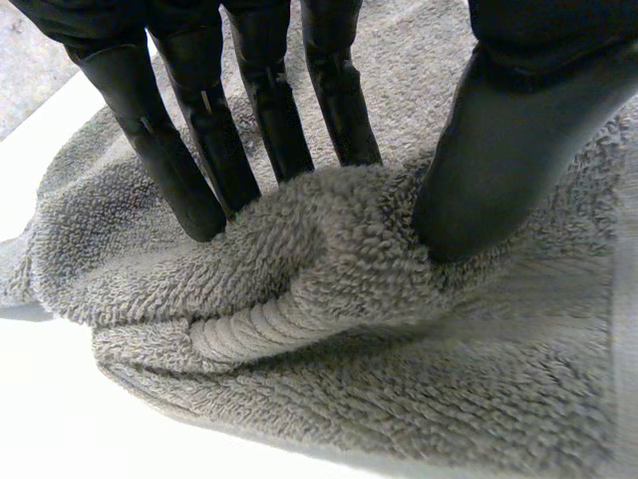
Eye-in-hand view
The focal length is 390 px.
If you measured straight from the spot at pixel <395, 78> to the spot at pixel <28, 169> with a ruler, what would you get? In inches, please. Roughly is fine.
It comes to 20 inches.
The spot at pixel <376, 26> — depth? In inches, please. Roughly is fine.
Approximately 10 inches.
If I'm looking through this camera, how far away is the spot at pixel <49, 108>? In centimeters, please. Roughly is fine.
About 66 centimeters.
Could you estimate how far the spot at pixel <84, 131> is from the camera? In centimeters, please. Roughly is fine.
About 32 centimeters.
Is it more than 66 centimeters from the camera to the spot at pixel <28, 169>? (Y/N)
N
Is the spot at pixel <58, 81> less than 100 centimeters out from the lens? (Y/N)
Y
